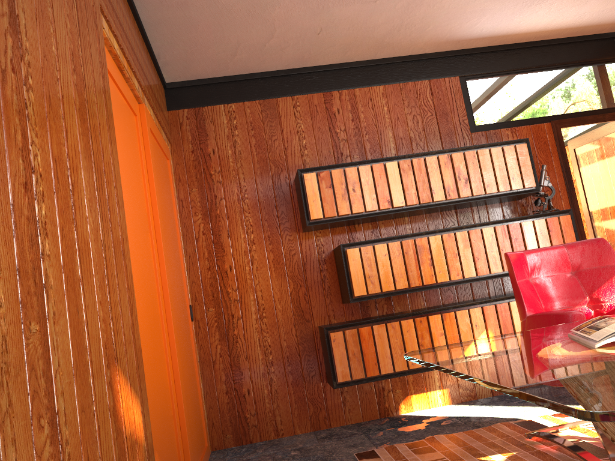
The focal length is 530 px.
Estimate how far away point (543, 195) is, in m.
3.738
